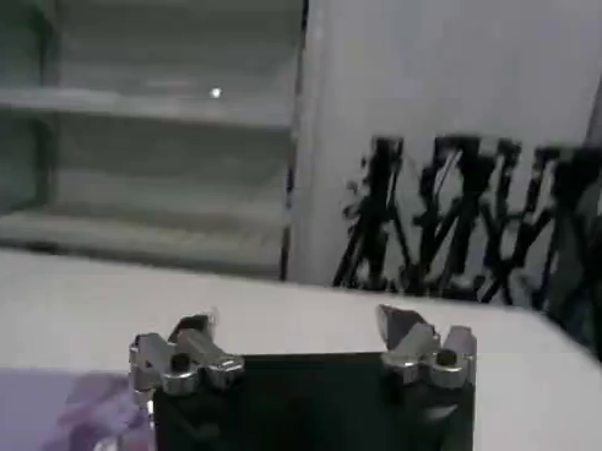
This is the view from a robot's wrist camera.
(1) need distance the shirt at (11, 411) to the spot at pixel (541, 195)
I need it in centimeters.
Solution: 148.0
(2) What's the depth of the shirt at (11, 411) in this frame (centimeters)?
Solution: 33.7
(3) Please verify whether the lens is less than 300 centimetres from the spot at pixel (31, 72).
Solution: Yes
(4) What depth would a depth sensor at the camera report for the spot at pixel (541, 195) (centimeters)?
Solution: 135.5
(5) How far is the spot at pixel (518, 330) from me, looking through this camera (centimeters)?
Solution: 59.7
